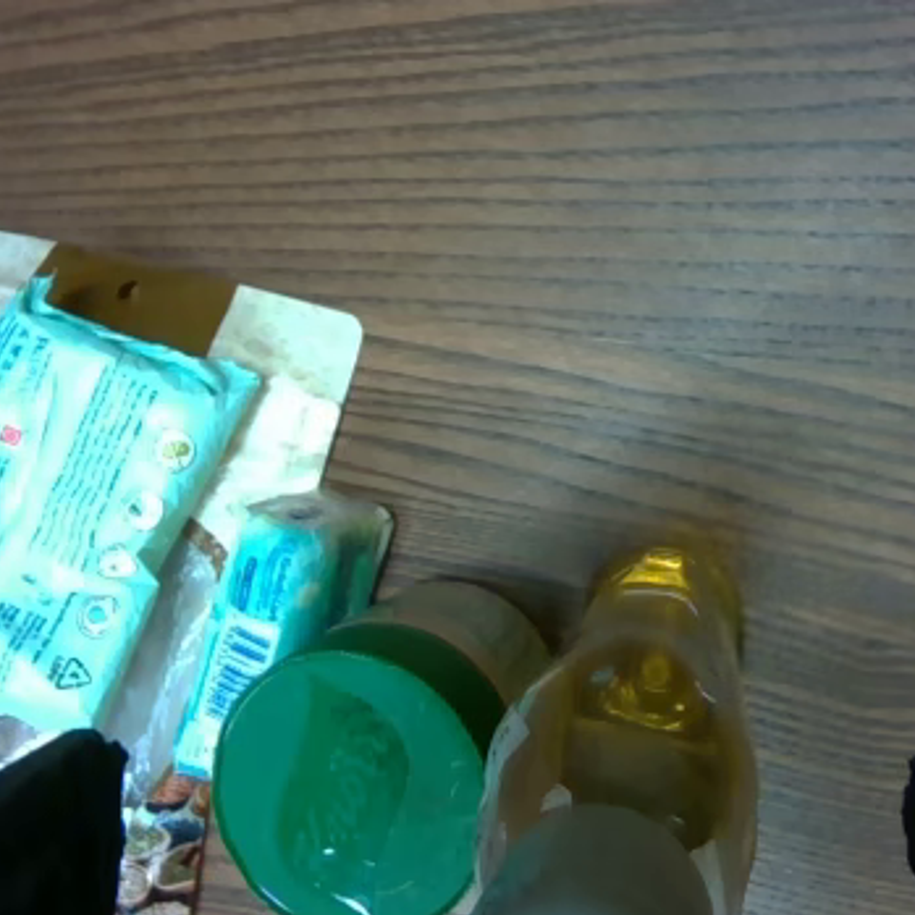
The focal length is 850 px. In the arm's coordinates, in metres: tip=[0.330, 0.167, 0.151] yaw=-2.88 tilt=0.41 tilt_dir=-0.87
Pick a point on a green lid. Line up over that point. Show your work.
Green lid: at (344, 761)
Going straight down, the gripper lands at: (573, 688)
Error right in the picture ≈ -0.056 m
Error up in the picture ≈ -0.035 m
Picture right, in the arm's axes = (cos(yaw), sin(yaw)) = (cos(-2.88), sin(-2.88)) = (-0.966, -0.259)
Picture up, in the arm's axes = (-sin(yaw), cos(yaw)) = (0.259, -0.966)
Move = error right × picture right + error up × picture up = -0.056 × (-0.966, -0.259) + (-0.035) × (0.259, -0.966) = (0.045, 0.048) m
Target = tip + move = (0.330, 0.167) + (0.045, 0.048) = (0.375, 0.215) m
Distance to move = √(0.045² + 0.048²) = 0.066 m
Lined up to begin with (within 0.02 m)? 0.066 ≥ 0.02, so no
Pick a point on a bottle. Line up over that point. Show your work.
Bottle: at (620, 798)
Going straight down, the gripper lands at: (573, 688)
Error right in the picture ≈ 0.008 m
Error up in the picture ≈ -0.009 m
Picture right, in the arm's axes = (cos(yaw), sin(yaw)) = (cos(-2.88), sin(-2.88)) = (-0.966, -0.259)
Picture up, in the arm's axes = (-sin(yaw), cos(yaw)) = (0.259, -0.966)
Move = error right × picture right + error up × picture up = 0.008 × (-0.966, -0.259) + (-0.009) × (0.259, -0.966) = (-0.010, 0.007) m
Target = tip + move = (0.330, 0.167) + (-0.010, 0.007) = (0.320, 0.174) m
Distance to move = √((-0.010)² + 0.007²) = 0.012 m
Lined up to begin with (within 0.02 m)? 0.012 < 0.02, so yes
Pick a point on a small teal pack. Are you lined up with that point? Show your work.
Small teal pack: at (297, 585)
Going straight down, the gripper lands at: (573, 688)
Error right in the picture ≈ -0.083 m
Error up in the picture ≈ -0.003 m
Picture right, in the arm's axes = (cos(yaw), sin(yaw)) = (cos(-2.88), sin(-2.88)) = (-0.966, -0.259)
Picture up, in the arm's axes = (-sin(yaw), cos(yaw)) = (0.259, -0.966)
Move = error right × picture right + error up × picture up = -0.083 × (-0.966, -0.259) + (-0.003) × (0.259, -0.966) = (0.079, 0.024) m
Target = tip + move = (0.330, 0.167) + (0.079, 0.024) = (0.409, 0.191) m
Distance to move = √(0.079² + 0.024²) = 0.083 m
Lined up (within 0.02 m)? 0.083 ≥ 0.02, so no
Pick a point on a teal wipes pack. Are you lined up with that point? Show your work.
Teal wipes pack: at (1, 599)
Going straight down, the gripper lands at: (573, 688)
Error right in the picture ≈ -0.179 m
Error up in the picture ≈ -0.013 m (measured in the arm's xy plane; from this camera angle, the point appears above the landing spot)
Picture right, in the arm's axes = (cos(yaw), sin(yaw)) = (cos(-2.88), sin(-2.88)) = (-0.966, -0.259)
Picture up, in the arm's axes = (-sin(yaw), cos(yaw)) = (0.259, -0.966)
Move = error right × picture right + error up × picture up = -0.179 × (-0.966, -0.259) + (-0.013) × (0.259, -0.966) = (0.170, 0.059) m
Target = tip + move = (0.330, 0.167) + (0.170, 0.059) = (0.500, 0.226) m
Distance to move = √(0.170² + 0.059²) = 0.180 m
Lined up (within 0.02 m)? 0.180 ≥ 0.02, so no
